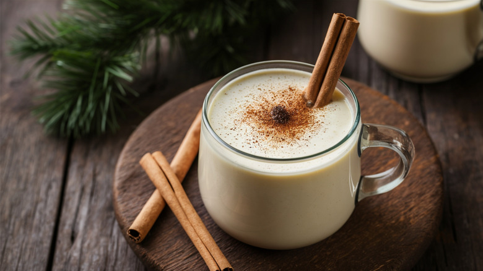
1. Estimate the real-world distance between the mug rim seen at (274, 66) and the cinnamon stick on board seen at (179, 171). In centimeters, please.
Around 8.9 centimeters, point to point.
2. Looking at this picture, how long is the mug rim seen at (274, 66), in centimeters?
My estimate is 8.4 centimeters.
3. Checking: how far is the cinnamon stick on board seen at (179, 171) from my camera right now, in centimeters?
Its depth is about 45.9 centimeters.
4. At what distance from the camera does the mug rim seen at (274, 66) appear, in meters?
Maybe 0.428 meters.
